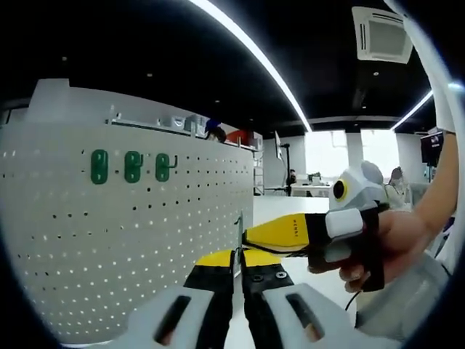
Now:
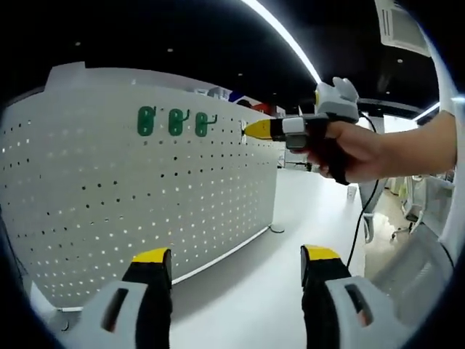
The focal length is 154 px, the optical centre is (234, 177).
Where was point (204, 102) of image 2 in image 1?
[165, 141]
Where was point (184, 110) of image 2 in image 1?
[141, 152]
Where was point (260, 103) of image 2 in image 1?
[237, 130]
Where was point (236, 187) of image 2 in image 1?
[207, 233]
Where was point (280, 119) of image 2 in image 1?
moved
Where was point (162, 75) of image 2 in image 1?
[141, 101]
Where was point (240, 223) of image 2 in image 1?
hidden
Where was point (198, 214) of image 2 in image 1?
[167, 265]
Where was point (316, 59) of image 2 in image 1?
[292, 82]
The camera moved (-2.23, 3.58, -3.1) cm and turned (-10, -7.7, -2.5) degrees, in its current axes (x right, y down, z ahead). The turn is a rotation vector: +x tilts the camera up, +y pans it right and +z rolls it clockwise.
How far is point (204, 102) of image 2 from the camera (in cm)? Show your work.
In image 1: (165, 141)
Lens distortion: too large to triangulate
Depth ~ 25.7 cm
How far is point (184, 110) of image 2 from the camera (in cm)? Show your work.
In image 1: (141, 152)
Lens distortion: too large to triangulate
Depth ~ 23.2 cm
